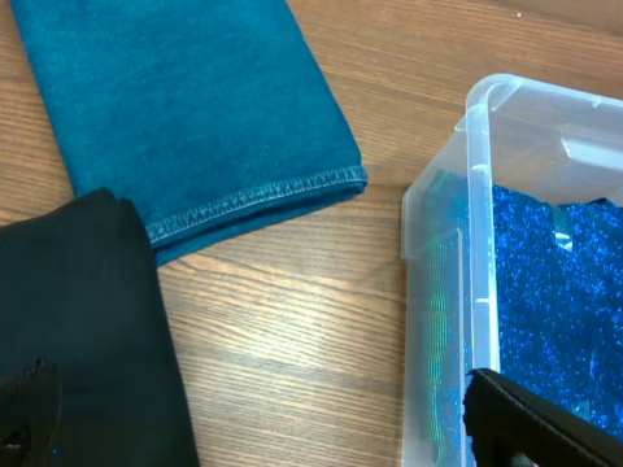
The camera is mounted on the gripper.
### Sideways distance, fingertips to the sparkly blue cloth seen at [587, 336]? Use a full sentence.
I need to move sideways to line up with the sparkly blue cloth seen at [587, 336], and the move is 23.9 centimetres to the right.

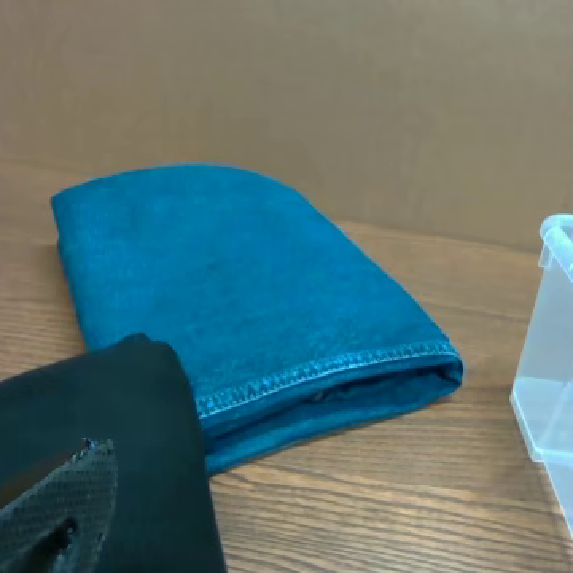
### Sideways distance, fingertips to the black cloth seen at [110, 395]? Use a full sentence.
I need to move sideways to line up with the black cloth seen at [110, 395], and the move is 11.2 centimetres to the left.

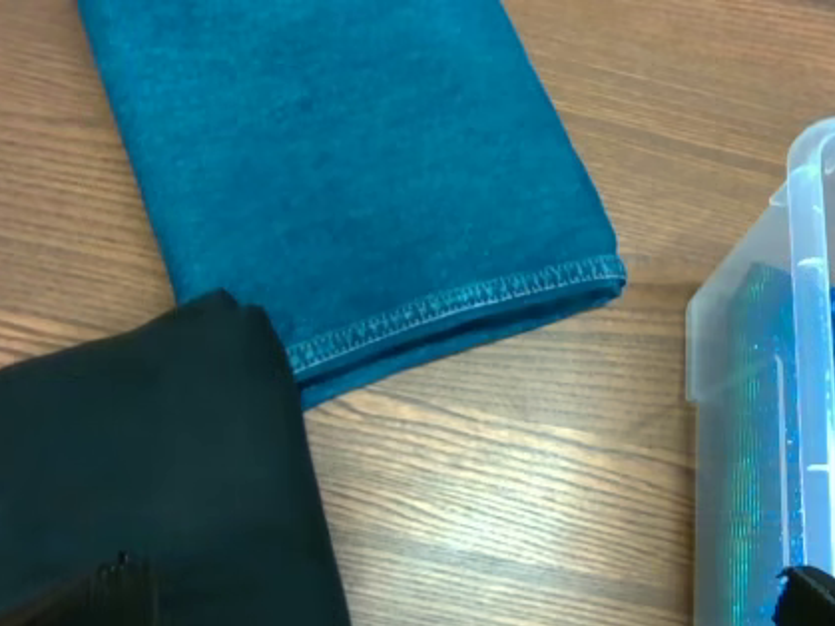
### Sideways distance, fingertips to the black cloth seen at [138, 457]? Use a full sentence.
I need to move sideways to line up with the black cloth seen at [138, 457], and the move is 13.1 centimetres to the left.

